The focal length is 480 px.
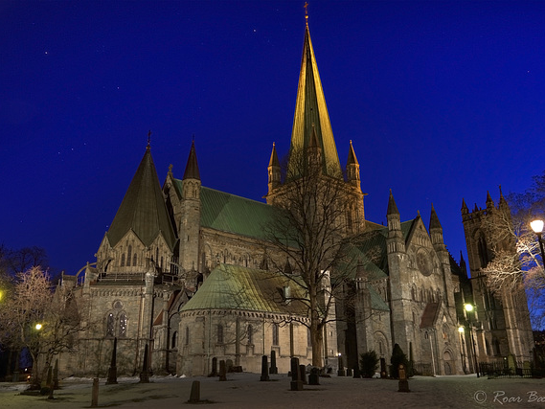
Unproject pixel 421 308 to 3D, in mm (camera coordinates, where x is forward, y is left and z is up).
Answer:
(54439, -16981, -11858)

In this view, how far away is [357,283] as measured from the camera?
47.2 m

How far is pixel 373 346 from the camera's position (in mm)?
46578

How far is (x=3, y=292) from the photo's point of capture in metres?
36.3

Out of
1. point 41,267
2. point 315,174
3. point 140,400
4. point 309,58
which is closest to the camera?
point 140,400

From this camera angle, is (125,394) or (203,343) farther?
(203,343)

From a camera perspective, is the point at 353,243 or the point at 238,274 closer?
the point at 353,243

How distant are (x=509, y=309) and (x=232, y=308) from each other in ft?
151

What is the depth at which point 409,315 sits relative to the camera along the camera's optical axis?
51130 millimetres

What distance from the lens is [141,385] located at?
24949 millimetres

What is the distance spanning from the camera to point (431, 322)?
172ft

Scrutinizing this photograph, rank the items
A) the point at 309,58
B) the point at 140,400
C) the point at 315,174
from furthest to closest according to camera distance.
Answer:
the point at 309,58 → the point at 315,174 → the point at 140,400

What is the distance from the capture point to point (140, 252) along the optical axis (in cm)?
4723

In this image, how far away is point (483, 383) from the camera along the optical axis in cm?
2206

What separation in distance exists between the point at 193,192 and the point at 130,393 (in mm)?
30835

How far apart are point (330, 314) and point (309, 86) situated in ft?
125

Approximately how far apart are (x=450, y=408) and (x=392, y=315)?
1598 inches

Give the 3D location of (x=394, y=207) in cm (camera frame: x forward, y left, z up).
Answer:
(5626, -1428, -33)

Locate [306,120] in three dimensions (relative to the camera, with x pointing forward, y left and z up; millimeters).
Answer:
(68560, -4788, 12020)

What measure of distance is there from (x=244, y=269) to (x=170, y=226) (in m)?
12.4

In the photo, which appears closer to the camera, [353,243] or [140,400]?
[140,400]

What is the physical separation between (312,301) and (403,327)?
26879mm

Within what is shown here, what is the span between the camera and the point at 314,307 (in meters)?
27.0
